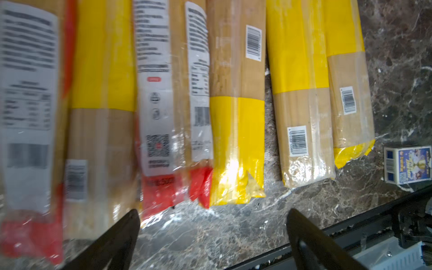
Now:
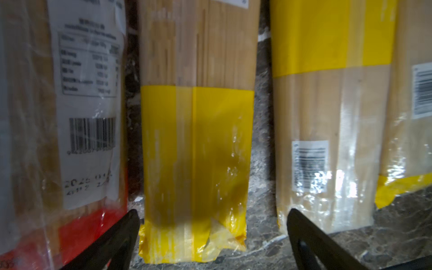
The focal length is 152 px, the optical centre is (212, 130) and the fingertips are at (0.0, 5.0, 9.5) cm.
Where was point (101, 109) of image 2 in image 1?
[206, 102]
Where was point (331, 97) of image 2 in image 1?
[303, 102]
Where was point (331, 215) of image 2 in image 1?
[313, 169]
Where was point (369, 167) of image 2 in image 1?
[328, 140]
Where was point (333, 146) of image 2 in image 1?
[308, 128]
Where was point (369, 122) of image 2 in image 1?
[324, 115]
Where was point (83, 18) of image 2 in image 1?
[200, 59]
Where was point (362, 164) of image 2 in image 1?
[324, 138]
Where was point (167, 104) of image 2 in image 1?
[227, 105]
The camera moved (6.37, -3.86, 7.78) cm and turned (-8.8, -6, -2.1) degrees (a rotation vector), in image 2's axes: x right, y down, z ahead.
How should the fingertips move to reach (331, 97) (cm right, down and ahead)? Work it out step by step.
Same point in image 1: (303, 102)
Lens distortion: small, but non-square pixels can throw off triangulation
Depth by eye ~ 10.6 cm
Right of the camera = (x - centre x) * depth / focal length = (331 - 212) * 10.6 / 152 = 8.3 cm
Down from the camera = (y - centre y) * depth / focal length = (97 - 130) * 10.6 / 152 = -2.3 cm
Offset = (right, down, depth) - fingertips = (8.3, -2.3, 10.6) - (0.0, 5.0, 9.5) = (8.3, -7.3, 1.1) cm
Is that point where the fingertips would close? no
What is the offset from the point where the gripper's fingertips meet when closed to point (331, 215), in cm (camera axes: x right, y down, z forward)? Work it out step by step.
Same point in image 1: (313, 169)
Lens distortion: small
With the camera's turn undone = (313, 169) rotated by (8.8, 6, 2.1) degrees = (333, 151)
Shift in y = 151 - 215 = -64 px
Pixels from centre = 151 - 130 = 21 px
Depth = (focal length * move down - pixels from centre * move ahead) / shift = (152 * (-3.86) - 21 * 7.78) / (-64) = (-586.72 - 163.38) / (-64) = -750.1 / (-64) = 11.7 cm
Right of the camera ~ 9.3 cm
Down from the camera ~ 6.1 cm
Offset = (right, down, depth) - fingertips = (9.3, 6.1, 11.7) - (0.0, 5.0, 9.5) = (9.3, 1.1, 2.2) cm
Is that point where the fingertips would close? no
